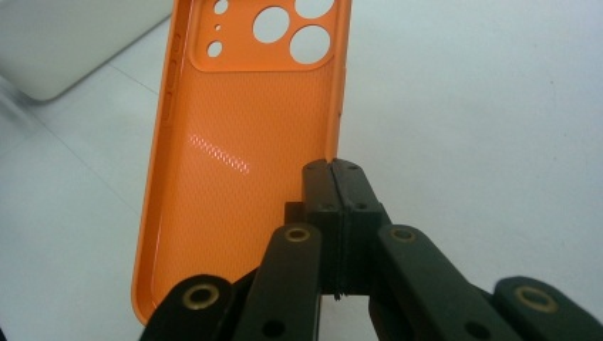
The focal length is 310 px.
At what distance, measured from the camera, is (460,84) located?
24.9 centimetres

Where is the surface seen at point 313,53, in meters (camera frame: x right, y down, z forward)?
(0.012, -0.113, 0.299)

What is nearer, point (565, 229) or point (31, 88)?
point (565, 229)

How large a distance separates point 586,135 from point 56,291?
0.382 meters

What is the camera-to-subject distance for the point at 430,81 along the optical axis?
0.840ft

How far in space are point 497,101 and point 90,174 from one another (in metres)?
0.339

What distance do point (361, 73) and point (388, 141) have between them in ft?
0.254

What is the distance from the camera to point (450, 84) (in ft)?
0.823

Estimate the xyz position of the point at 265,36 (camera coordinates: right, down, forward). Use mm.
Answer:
(-38, -141, 325)

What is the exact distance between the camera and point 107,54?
34.0 centimetres

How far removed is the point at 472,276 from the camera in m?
0.176

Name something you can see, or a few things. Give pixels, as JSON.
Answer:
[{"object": "case", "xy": [242, 142]}]

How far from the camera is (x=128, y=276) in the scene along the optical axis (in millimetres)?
212

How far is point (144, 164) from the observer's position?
262 mm

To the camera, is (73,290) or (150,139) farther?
(150,139)

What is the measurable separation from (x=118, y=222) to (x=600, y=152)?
1.120 feet

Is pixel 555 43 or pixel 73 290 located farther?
pixel 555 43

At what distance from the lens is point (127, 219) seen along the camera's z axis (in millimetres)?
236
